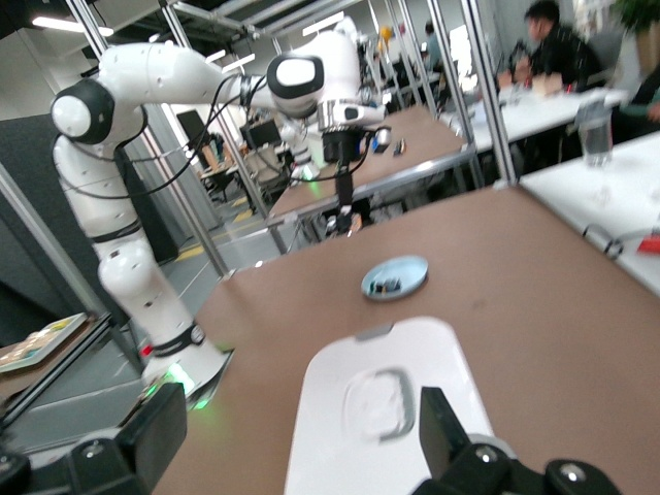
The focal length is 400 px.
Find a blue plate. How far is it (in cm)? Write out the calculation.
Location: (397, 277)
Opposite edges: (361, 289), (427, 267)
Size in the image = √((427 − 361)² + (289 − 267)²) = 70 px
True size ≈ 18.4 cm
Depth = focal length × true size ÷ size in the image = 400 × 18.4 ÷ 70 = 105.1 cm
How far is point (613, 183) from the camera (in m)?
1.116
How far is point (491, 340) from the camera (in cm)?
75.6
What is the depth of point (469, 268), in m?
1.008
